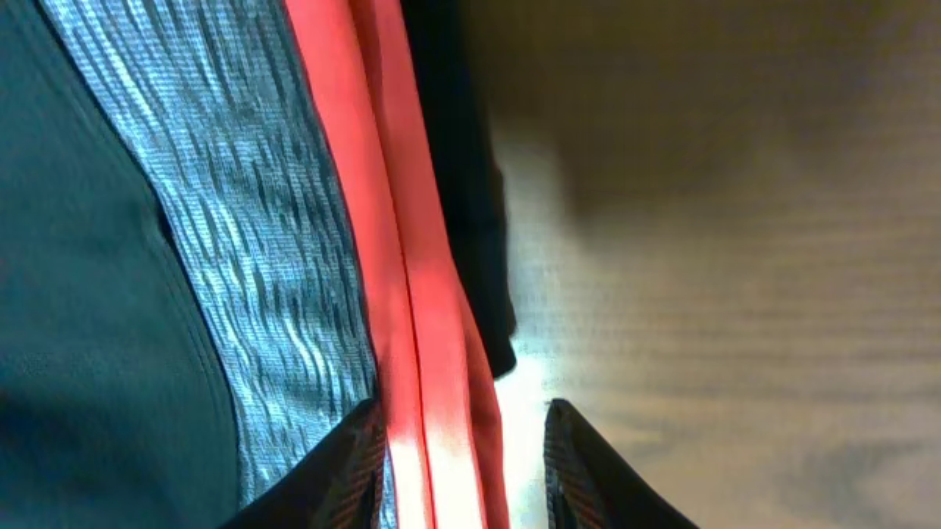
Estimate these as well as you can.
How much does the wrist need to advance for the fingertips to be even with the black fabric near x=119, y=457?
4.1 centimetres

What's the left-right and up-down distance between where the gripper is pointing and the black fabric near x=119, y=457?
Left: 11.4 centimetres, down: 5.1 centimetres

